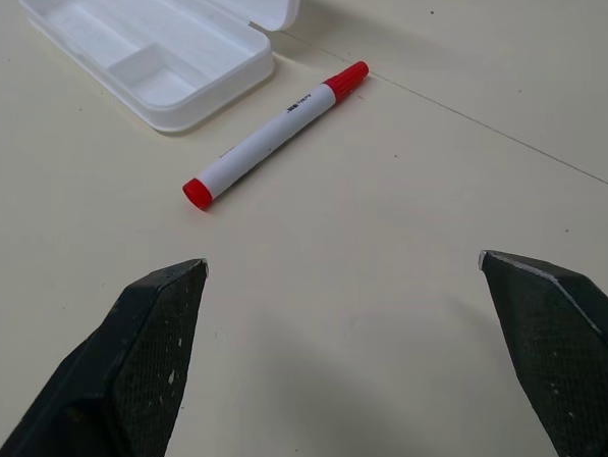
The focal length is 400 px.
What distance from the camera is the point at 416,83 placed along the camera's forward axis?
0.245 meters

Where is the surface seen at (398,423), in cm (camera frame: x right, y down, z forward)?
(2.8, 5.7, 11.6)

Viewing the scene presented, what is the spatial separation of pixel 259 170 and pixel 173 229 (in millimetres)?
52

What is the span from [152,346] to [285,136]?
161 millimetres

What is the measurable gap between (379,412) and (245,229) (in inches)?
3.98

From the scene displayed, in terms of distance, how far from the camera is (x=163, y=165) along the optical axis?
8.40 inches

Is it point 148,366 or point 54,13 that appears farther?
point 54,13

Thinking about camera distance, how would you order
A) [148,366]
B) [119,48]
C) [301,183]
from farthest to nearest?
1. [119,48]
2. [301,183]
3. [148,366]

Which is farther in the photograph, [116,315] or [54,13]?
[54,13]

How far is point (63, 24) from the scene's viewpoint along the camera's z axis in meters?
0.296

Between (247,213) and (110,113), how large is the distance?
4.57 inches

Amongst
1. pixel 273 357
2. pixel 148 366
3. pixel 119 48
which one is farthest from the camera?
pixel 119 48

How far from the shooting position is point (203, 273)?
4.02 inches

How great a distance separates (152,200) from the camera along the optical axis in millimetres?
201

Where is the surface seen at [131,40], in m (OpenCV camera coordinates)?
(-0.121, -0.132, 0.280)

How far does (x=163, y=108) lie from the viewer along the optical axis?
0.219 metres

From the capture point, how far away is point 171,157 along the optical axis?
0.217 metres

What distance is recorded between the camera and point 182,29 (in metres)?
0.285

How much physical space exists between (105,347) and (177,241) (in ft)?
0.423

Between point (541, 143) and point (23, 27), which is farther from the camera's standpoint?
point (23, 27)

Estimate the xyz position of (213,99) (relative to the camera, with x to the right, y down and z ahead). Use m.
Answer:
(-0.053, -0.075, 0.234)

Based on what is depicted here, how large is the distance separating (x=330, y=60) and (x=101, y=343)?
9.42 inches

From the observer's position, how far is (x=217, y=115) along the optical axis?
0.234 meters
